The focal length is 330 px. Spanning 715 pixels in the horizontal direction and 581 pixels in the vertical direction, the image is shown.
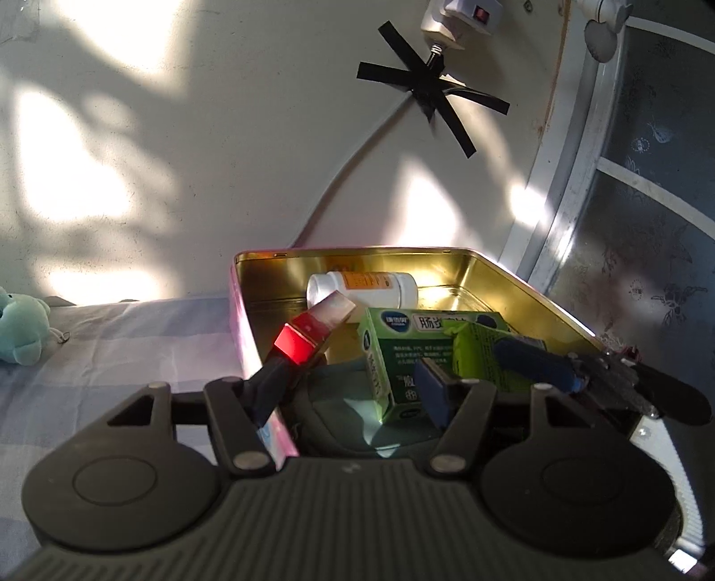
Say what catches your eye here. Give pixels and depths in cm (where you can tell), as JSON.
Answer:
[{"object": "red carton", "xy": [313, 330]}, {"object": "gold-lined metal tin", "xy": [447, 263], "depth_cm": 41.0}, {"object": "pale checked sheet", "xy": [134, 340], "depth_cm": 25.5}, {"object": "white plastic bottle", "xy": [362, 288], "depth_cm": 31.4}, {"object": "green cardboard box", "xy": [398, 358], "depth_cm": 20.3}]

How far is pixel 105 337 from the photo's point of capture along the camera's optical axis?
24.5cm

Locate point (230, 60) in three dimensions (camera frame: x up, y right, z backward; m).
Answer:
(0.200, -0.105, -0.230)

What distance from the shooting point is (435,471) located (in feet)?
0.191

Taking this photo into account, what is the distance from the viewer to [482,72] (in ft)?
1.101

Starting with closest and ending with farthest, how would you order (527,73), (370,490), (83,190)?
(370,490), (83,190), (527,73)

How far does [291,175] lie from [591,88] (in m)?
0.497

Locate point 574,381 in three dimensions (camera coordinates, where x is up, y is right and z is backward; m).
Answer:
(-0.051, 0.123, -0.147)

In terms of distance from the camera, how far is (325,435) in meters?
0.177

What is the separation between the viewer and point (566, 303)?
0.487 m

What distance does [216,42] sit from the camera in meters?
0.214

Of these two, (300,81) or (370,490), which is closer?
(370,490)

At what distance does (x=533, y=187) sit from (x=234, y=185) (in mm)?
451

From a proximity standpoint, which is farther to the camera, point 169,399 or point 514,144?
point 514,144

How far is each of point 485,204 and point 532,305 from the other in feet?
0.613

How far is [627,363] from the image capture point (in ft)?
0.439

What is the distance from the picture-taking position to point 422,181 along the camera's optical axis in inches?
15.44

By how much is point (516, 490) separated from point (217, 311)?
0.319m
